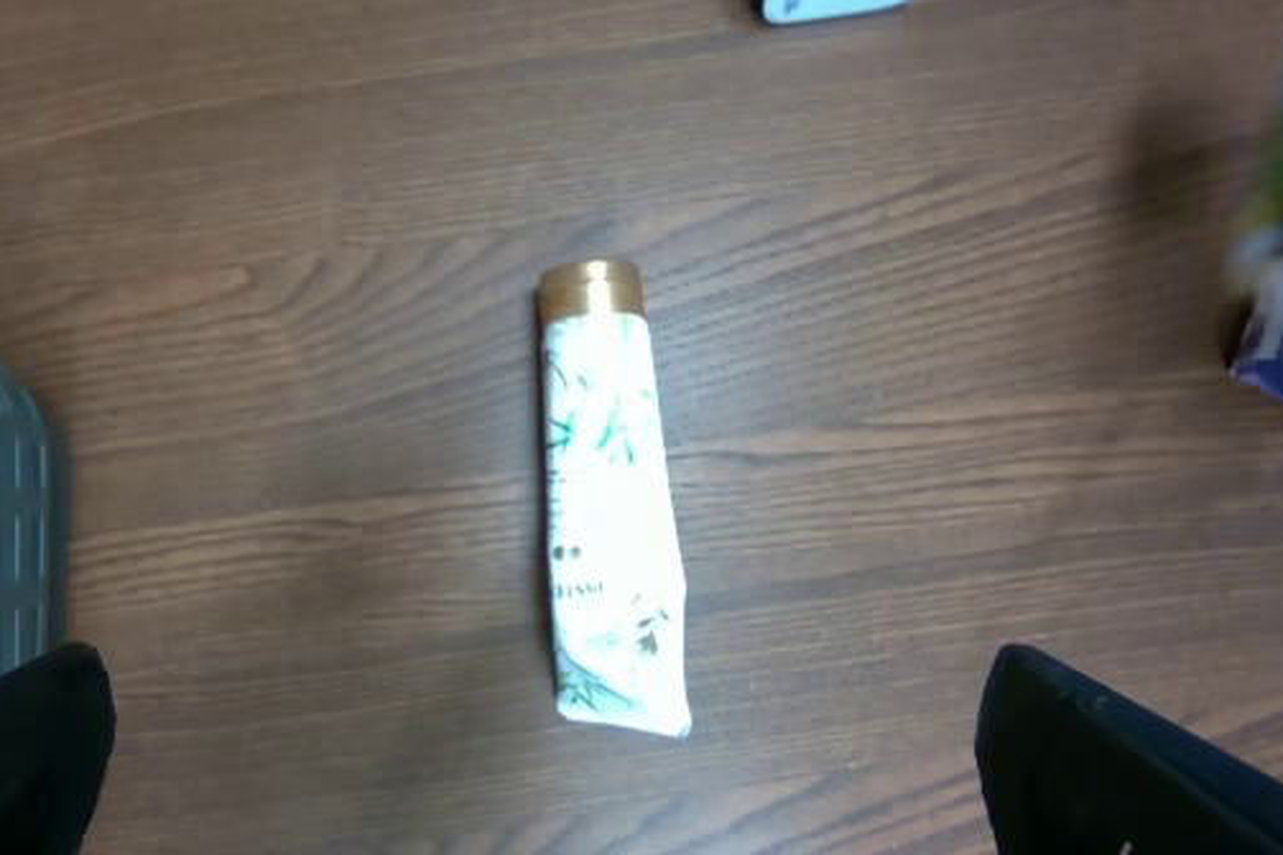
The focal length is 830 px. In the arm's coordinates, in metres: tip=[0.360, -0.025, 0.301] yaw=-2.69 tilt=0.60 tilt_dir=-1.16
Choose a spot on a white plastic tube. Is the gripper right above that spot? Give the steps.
White plastic tube: at (613, 534)
Spot straight below the gripper: (505, 561)
Offset right in the picture ≈ 0.045 m
Offset up in the picture ≈ 0.014 m
Picture right, in the arm's axes = (cos(yaw), sin(yaw)) = (cos(-2.69), sin(-2.69)) = (-0.900, -0.436)
Picture up, in the arm's axes = (-sin(yaw), cos(yaw)) = (0.436, -0.900)
Move = offset right × picture right + offset up × picture up = 0.045 × (-0.900, -0.436) + 0.014 × (0.436, -0.900) = (-0.034, -0.032) m
Goal = tip + move = (0.360, -0.025) + (-0.034, -0.032) = (0.326, -0.057) m
Distance to move = √((-0.034)² + (-0.032)²) = 0.047 m
Lined up (within 0.02 m)? 0.047 ≥ 0.02, so no
